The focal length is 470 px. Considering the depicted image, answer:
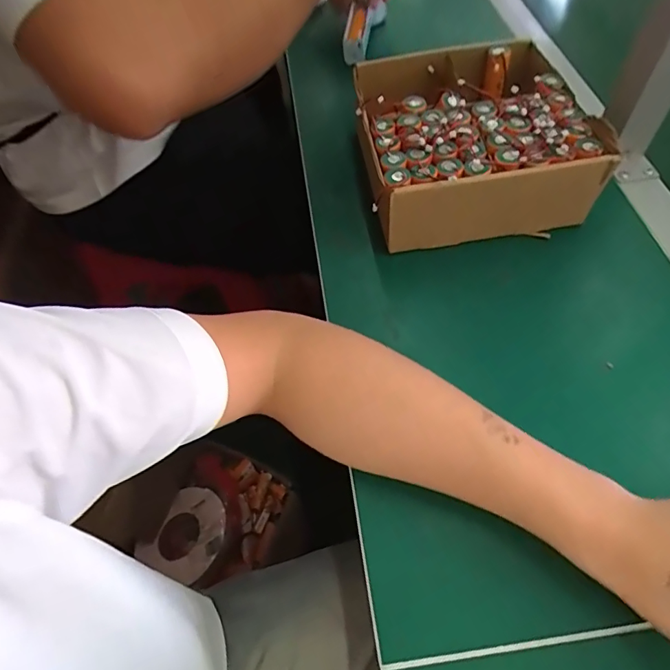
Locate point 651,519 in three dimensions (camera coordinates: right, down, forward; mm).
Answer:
(170, 99, 251)

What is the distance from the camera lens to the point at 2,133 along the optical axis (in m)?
0.56

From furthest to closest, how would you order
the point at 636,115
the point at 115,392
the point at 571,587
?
the point at 636,115, the point at 571,587, the point at 115,392

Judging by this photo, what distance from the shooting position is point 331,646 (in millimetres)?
393

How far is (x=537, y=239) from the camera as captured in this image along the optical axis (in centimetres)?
41.8

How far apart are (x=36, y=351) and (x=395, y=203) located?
0.26 m

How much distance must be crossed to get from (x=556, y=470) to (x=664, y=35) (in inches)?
13.97

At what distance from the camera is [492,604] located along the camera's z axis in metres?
0.27

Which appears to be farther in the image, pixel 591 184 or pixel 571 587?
pixel 591 184

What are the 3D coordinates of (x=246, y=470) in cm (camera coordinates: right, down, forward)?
(-16.9, 25.9, 89.3)

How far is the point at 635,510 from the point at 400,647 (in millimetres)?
155

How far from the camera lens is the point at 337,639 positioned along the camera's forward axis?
0.39m

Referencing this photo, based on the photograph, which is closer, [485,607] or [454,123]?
[485,607]

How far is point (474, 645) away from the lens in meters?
0.27

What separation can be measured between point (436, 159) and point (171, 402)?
0.28m

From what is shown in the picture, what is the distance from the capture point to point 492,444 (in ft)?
0.91

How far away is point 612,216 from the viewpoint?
1.368ft

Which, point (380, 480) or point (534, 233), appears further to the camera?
point (534, 233)

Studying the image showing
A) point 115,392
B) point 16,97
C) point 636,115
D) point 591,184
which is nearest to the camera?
point 115,392

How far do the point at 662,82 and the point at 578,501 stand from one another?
0.36m

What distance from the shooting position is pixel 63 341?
0.746 feet

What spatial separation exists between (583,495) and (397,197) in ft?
0.79

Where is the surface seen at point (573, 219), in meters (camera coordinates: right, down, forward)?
(0.208, -0.101, 0.408)
